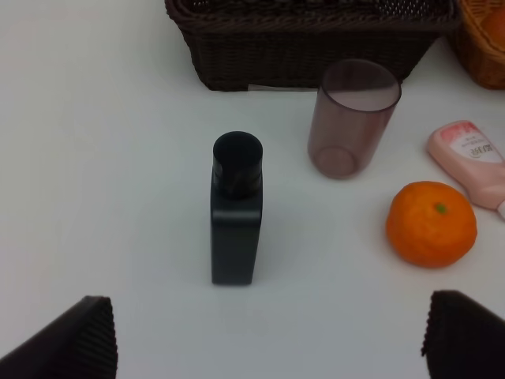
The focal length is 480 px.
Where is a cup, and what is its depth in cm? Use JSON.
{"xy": [351, 118], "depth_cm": 38.8}
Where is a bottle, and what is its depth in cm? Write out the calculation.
Pixel: (235, 208)
Edges: (210, 208), (262, 208)
Size in pixels = 262 - 210 = 52 px
Real size ≈ 3.3 cm
Depth = focal length · real size / size in pixels = 480 · 3.3 / 52 = 30.5 cm
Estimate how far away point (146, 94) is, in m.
0.523
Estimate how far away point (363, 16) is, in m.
0.456
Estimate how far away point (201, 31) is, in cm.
44.0
